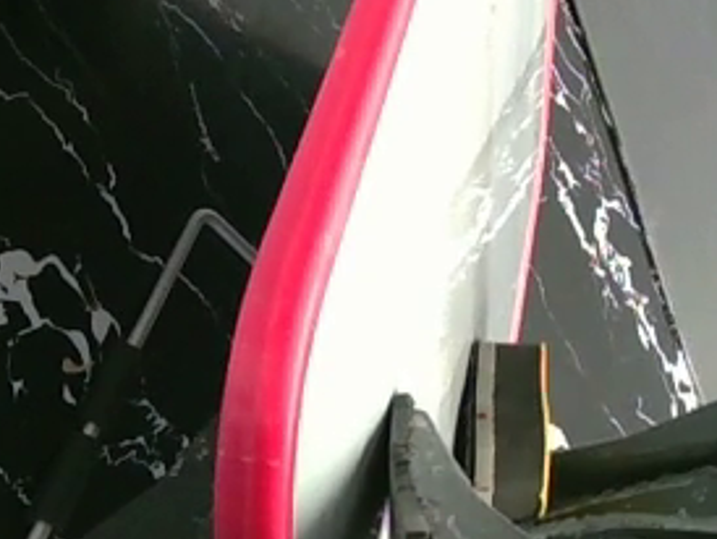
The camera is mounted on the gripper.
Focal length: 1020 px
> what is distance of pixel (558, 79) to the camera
556mm
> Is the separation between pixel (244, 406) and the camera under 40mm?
No
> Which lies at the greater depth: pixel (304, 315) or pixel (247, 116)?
Pixel (247, 116)
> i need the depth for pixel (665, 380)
585mm
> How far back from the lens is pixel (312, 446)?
95mm
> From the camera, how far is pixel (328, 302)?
95mm
